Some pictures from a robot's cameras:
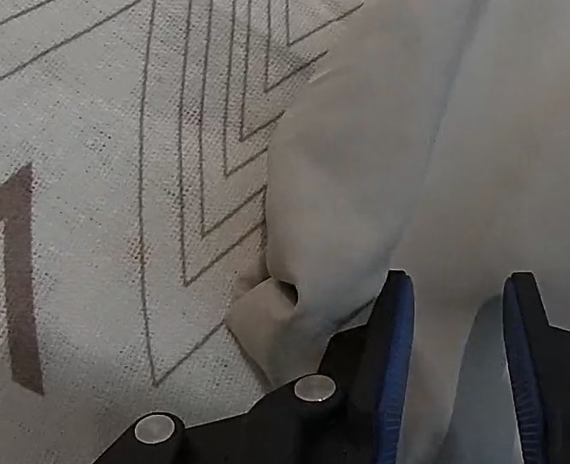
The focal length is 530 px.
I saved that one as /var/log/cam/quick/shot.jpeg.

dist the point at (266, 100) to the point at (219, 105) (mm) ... 12
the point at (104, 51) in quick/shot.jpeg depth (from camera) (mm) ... 114
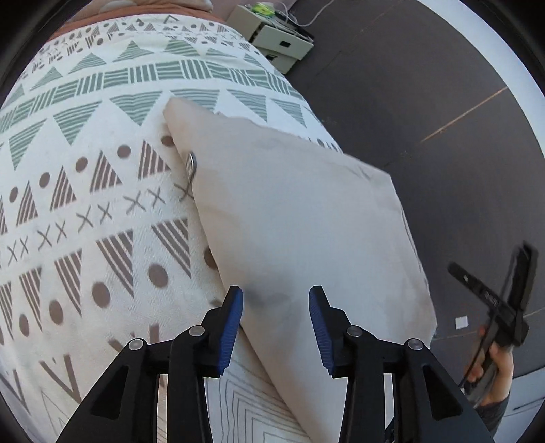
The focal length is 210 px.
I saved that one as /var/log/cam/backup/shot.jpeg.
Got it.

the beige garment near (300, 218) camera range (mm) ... 186
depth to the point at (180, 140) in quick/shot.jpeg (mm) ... 117
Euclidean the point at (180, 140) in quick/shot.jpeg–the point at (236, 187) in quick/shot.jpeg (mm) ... 16
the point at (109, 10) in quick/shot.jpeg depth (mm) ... 114
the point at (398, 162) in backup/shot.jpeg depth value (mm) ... 898
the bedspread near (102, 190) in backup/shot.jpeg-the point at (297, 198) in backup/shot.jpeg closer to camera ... bedspread near (102, 190) in backup/shot.jpeg
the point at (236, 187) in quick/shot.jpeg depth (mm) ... 120
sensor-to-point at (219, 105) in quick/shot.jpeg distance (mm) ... 120
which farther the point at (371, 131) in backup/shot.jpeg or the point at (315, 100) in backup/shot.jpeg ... point at (315, 100) in backup/shot.jpeg
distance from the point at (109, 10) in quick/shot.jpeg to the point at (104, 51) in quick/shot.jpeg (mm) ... 10
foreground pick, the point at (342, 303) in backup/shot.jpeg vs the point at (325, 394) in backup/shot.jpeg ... point at (325, 394) in backup/shot.jpeg
